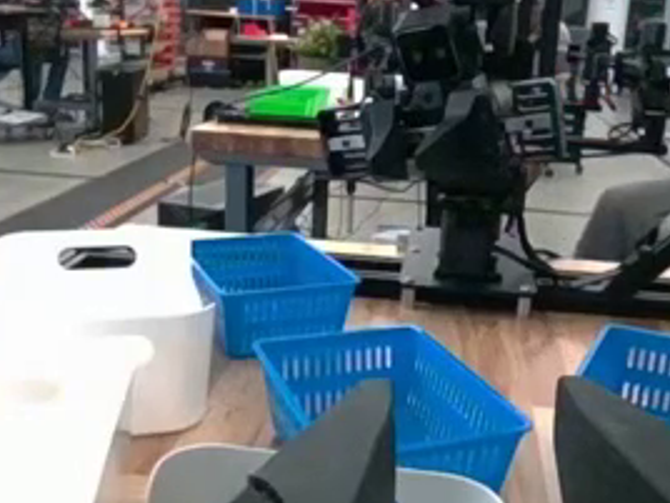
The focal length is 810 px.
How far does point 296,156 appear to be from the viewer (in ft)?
5.895

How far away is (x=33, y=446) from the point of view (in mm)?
411

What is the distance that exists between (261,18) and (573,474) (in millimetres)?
4989

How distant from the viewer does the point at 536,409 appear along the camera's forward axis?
22.01 inches

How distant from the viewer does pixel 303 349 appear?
1.671 feet

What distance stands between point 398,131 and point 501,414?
29.3 centimetres

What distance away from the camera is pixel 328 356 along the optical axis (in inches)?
20.36

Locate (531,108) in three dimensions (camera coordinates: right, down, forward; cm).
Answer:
(15.1, -10.8, 61.1)

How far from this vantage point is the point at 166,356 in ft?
1.599

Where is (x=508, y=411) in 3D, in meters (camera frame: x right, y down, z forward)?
(0.093, 0.086, 0.424)

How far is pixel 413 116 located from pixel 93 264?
282 mm

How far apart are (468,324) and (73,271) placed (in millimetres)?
326

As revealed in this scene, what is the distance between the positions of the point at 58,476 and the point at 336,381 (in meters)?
0.188

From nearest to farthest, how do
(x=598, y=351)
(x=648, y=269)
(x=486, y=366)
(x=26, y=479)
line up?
(x=26, y=479) → (x=598, y=351) → (x=486, y=366) → (x=648, y=269)

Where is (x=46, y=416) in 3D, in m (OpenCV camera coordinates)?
(-0.147, 0.085, 0.428)

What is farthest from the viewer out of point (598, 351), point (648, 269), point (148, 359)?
point (648, 269)

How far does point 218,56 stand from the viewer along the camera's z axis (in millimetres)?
5022

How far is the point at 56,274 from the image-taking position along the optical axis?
0.612 metres

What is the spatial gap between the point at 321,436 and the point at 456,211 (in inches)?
26.66

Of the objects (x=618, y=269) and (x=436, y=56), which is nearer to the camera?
(x=436, y=56)

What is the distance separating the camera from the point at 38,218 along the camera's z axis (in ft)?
12.057

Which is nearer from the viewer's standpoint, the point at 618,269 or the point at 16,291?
the point at 16,291
